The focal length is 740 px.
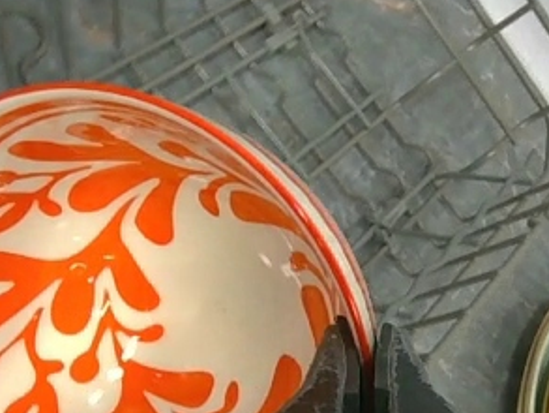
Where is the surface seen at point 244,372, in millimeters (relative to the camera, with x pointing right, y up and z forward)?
(-7, -40, 180)

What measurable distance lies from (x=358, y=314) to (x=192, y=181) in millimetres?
63

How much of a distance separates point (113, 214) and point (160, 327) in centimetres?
3.1

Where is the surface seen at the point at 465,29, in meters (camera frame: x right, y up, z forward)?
(0.135, 0.125, 0.508)

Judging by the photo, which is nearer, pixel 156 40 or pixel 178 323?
pixel 178 323

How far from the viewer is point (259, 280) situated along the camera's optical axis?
176 millimetres

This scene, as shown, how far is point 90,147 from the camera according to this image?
0.553 ft

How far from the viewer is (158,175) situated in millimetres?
177

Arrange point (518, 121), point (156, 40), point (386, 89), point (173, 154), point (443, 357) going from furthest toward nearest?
point (518, 121)
point (386, 89)
point (443, 357)
point (156, 40)
point (173, 154)

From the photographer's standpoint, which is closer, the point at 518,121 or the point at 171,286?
the point at 171,286

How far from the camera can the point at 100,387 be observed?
0.19m

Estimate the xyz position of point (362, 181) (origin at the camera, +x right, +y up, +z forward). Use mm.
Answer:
(52, 15, 426)

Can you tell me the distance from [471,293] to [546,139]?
0.15 metres

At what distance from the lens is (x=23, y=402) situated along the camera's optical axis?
185mm

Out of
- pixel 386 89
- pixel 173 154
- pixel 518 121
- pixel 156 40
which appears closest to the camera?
pixel 173 154

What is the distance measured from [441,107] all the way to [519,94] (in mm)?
82

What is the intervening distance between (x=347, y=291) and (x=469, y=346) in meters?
0.33

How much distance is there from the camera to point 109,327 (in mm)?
191

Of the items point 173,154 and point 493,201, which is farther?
point 493,201

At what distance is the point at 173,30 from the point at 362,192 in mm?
134

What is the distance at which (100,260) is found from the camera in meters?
0.19

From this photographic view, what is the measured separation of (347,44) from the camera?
0.45m

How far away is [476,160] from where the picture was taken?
1.534 feet
